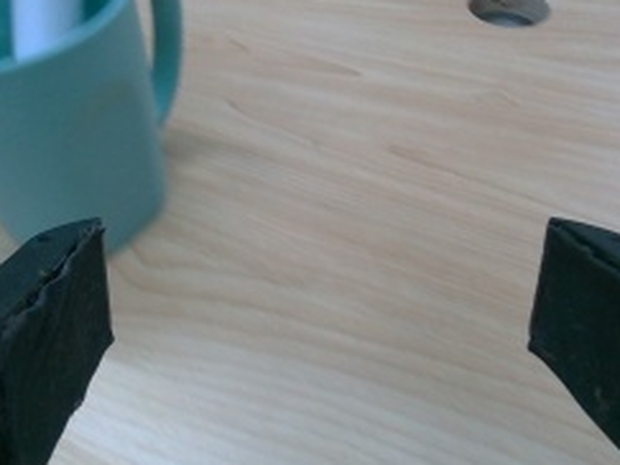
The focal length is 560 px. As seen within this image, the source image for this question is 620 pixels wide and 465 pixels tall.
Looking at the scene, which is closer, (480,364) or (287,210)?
(480,364)

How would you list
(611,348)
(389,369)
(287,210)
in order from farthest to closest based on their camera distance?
(287,210), (389,369), (611,348)

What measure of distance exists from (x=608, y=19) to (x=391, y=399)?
285 mm

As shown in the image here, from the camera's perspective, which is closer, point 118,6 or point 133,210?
point 118,6

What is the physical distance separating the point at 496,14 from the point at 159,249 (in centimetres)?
26.6

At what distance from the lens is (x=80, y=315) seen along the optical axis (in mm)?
83

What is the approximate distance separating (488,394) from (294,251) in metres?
0.090

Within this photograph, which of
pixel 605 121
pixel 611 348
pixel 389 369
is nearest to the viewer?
pixel 611 348

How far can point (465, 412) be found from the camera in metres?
0.189

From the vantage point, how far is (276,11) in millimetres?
357

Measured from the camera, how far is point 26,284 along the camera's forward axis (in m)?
0.071

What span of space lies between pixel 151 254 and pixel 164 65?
84 millimetres

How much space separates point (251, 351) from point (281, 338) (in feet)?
0.040

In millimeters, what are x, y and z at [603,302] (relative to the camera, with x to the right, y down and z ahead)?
(42, 10, 83)

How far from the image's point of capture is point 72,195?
0.207 metres

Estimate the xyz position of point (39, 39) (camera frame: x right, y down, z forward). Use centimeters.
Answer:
(-9.6, -6.9, 18.8)

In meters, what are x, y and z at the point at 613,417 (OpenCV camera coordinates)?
(0.043, 0.026, 0.083)

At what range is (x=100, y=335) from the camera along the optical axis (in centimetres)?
9.1

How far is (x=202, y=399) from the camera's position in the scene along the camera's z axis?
192 millimetres

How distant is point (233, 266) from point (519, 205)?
0.416ft

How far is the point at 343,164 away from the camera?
0.264m

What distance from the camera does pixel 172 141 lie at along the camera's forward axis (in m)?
0.277

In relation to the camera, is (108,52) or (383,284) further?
(383,284)
